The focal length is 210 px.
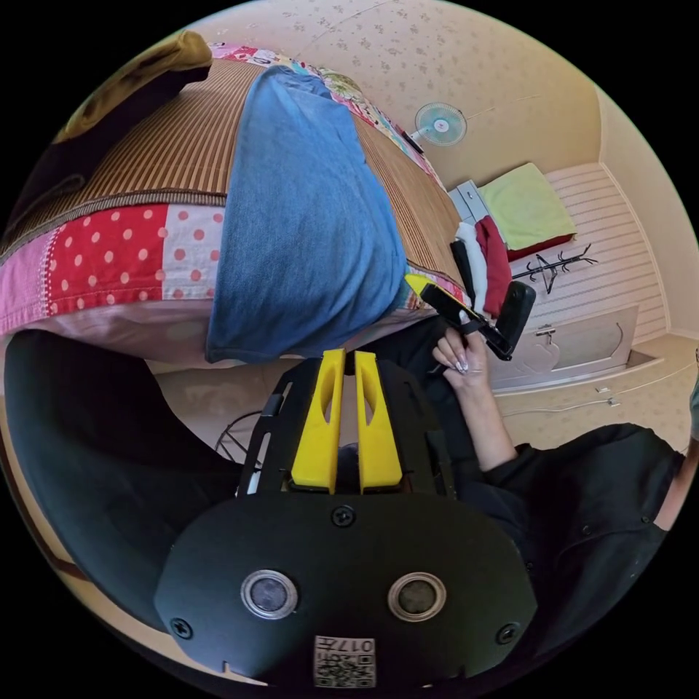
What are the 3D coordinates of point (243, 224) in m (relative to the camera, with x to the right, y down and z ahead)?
(-0.096, -0.115, 0.143)

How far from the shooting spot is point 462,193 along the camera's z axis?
1598mm

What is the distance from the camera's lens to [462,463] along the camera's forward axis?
12.35 inches

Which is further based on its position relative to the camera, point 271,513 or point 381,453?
point 381,453

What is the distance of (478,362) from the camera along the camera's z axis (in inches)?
11.17

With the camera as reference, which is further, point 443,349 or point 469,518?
point 443,349

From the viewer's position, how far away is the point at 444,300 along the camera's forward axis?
0.875 ft

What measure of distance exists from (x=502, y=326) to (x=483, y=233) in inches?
25.22

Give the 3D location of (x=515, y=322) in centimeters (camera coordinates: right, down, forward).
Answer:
(22.9, -4.9, 23.6)

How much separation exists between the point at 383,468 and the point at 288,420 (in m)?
0.041

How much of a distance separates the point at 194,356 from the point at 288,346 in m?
0.156

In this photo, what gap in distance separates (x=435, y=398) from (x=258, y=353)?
1.118 ft

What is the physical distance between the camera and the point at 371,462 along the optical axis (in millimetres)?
66

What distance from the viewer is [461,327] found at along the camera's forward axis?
26.6 centimetres

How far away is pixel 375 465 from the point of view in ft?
0.213

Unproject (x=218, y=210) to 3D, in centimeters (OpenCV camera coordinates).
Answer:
(-11.9, -12.9, 13.1)

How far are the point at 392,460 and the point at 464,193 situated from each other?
261.6 cm

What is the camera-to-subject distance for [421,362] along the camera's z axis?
45.9 centimetres

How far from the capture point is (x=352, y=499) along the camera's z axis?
50mm

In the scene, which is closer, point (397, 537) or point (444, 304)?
point (397, 537)

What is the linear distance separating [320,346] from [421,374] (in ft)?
0.764

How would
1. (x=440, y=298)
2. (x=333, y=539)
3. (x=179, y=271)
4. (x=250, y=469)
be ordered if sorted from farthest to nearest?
(x=440, y=298)
(x=179, y=271)
(x=250, y=469)
(x=333, y=539)

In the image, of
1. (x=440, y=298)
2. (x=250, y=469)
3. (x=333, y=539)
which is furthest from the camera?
(x=440, y=298)
